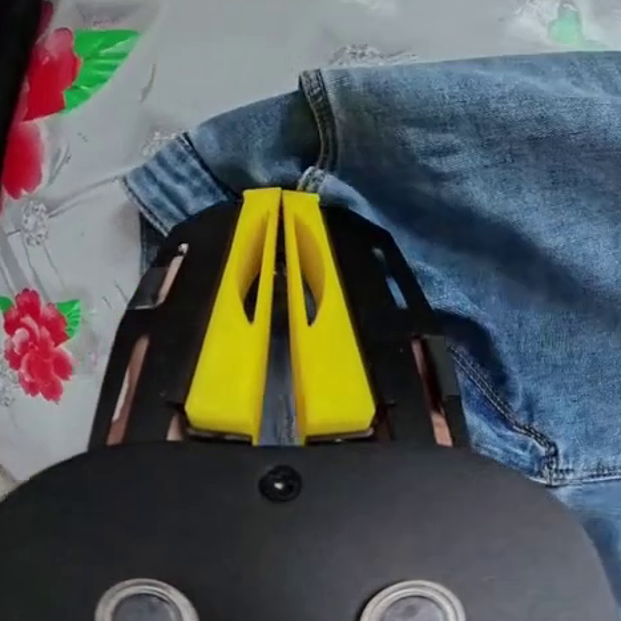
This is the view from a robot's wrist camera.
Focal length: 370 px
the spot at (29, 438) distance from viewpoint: 25 cm
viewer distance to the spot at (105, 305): 22 cm
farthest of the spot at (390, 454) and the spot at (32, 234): the spot at (32, 234)
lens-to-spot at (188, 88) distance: 19 cm
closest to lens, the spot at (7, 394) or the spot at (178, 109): the spot at (178, 109)
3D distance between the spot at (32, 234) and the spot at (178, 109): 15 cm
